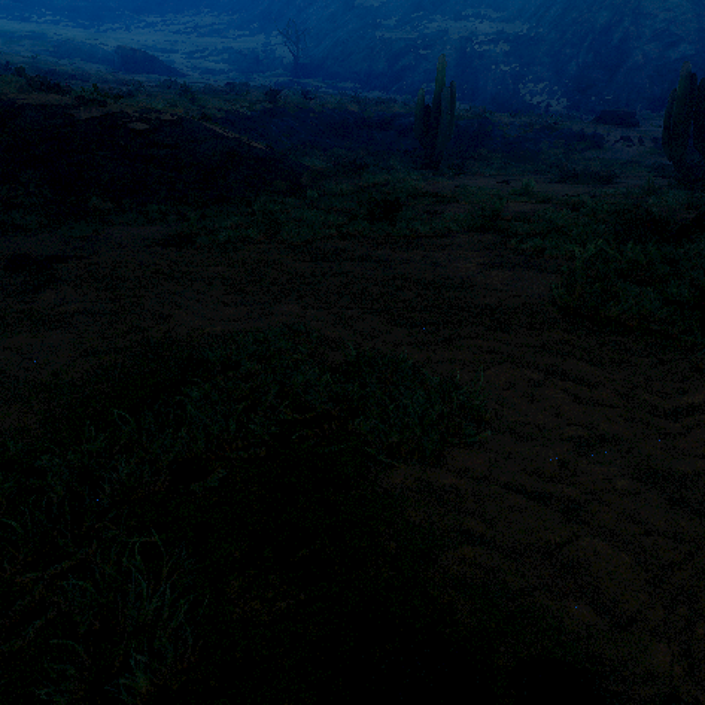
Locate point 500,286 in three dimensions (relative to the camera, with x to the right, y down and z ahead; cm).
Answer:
(131, -59, 419)

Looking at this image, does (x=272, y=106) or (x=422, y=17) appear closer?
(x=272, y=106)

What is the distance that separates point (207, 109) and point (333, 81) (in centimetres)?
3910

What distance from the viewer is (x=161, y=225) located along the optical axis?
815cm

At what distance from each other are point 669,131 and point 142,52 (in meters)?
49.9

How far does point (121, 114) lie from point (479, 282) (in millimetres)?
10183

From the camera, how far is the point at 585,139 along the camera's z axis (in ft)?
83.7

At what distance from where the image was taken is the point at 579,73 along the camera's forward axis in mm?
40757

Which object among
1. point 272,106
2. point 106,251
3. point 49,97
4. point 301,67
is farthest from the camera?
point 301,67

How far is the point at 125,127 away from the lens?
33.6ft

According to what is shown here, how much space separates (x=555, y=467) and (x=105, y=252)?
5.85 metres

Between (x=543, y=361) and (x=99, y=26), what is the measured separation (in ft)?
333

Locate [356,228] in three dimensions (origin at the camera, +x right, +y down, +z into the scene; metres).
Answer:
(0.07, -1.83, 6.88)

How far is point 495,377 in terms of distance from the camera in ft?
8.40

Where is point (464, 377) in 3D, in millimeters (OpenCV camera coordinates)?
(604, 128, 2584)

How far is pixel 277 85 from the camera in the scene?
46.0 meters

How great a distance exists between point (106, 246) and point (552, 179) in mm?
14475

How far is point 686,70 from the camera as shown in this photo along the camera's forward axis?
1255 centimetres

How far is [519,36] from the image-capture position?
47758 mm

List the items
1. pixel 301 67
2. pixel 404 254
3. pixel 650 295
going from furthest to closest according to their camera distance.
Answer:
pixel 301 67 > pixel 404 254 > pixel 650 295

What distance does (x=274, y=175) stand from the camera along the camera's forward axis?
1236cm

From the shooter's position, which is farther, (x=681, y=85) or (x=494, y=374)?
(x=681, y=85)
